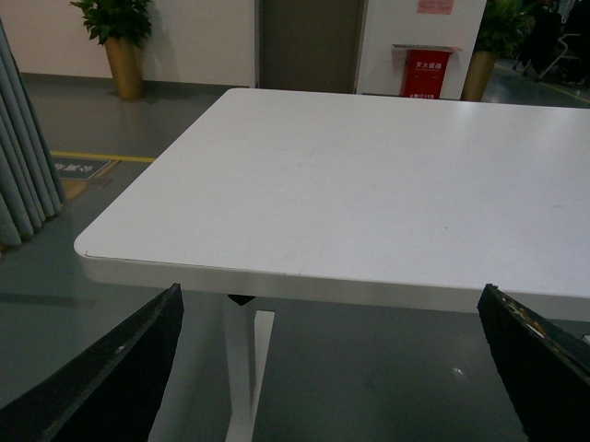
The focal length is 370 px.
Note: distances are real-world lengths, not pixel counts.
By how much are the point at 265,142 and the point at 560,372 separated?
508 mm

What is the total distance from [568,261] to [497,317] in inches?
11.35

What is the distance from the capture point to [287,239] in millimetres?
323

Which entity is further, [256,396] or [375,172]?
[256,396]

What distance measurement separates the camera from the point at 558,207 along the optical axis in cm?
40.2

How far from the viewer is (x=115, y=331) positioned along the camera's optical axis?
3.15 inches

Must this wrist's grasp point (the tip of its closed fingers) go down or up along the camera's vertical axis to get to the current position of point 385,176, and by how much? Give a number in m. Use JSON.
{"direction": "up", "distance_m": 0.083}

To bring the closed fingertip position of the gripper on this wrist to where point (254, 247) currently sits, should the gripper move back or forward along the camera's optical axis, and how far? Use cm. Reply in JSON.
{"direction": "forward", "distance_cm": 20.9}

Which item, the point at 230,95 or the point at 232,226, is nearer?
the point at 232,226

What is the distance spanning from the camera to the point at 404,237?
335 mm

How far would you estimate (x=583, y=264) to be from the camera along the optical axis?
0.311 metres

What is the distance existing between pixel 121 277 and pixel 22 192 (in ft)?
5.021

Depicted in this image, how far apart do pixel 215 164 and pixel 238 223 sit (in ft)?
0.498

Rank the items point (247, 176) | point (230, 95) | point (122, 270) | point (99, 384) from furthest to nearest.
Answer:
point (230, 95) → point (247, 176) → point (122, 270) → point (99, 384)

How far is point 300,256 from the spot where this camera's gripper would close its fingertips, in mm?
200

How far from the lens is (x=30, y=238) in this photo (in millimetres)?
1541

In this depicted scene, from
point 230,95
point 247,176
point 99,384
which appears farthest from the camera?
point 230,95

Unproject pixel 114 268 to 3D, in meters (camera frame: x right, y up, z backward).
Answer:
(-0.144, -0.034, -0.292)

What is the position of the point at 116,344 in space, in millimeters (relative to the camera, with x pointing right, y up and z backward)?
(-37, -24, -75)

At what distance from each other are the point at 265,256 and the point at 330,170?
20.0cm

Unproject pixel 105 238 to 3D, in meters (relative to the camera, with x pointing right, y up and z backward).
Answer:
(-0.161, -0.011, -0.312)

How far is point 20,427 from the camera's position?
0.057 m

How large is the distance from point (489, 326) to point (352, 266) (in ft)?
0.648

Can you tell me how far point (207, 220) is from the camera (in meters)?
0.346

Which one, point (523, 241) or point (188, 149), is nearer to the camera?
point (523, 241)

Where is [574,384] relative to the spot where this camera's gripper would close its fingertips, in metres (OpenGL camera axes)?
(0.045, -0.009, 0.032)

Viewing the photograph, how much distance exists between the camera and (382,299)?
0.287m
